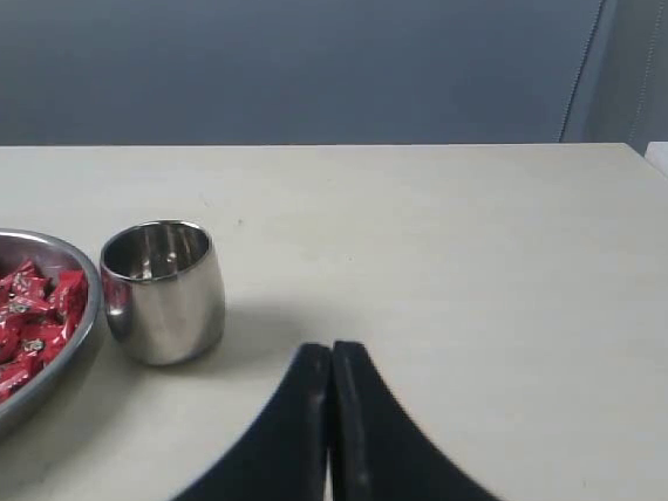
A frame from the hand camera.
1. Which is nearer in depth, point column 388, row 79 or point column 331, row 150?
Point column 331, row 150
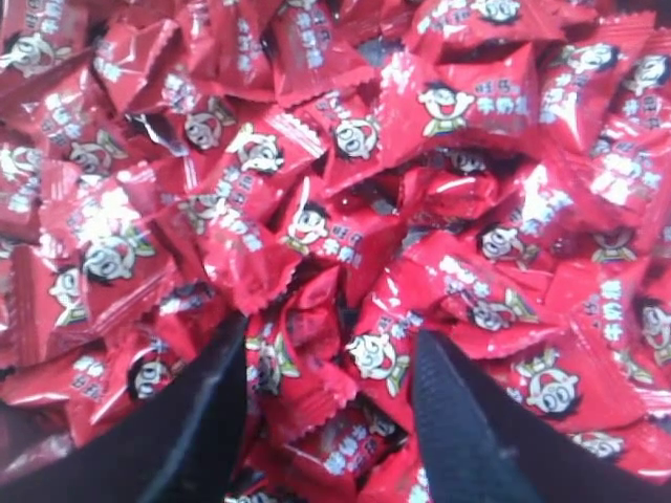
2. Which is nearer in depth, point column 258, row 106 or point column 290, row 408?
Point column 290, row 408
